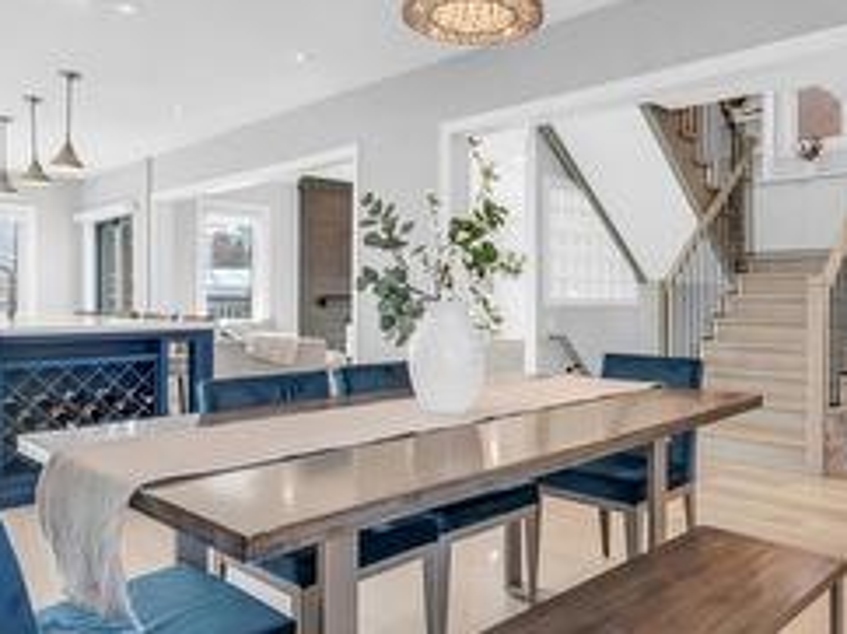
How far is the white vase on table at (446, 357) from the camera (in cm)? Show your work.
Edges: (448, 300), (448, 414)
Real size ≈ 33.7 cm
Apparent size = 414 - 300 = 114 px
Focal length ≈ 750 px
Depth = focal length × real size / apparent size = 750 × 33.7 / 114 = 221.7 cm
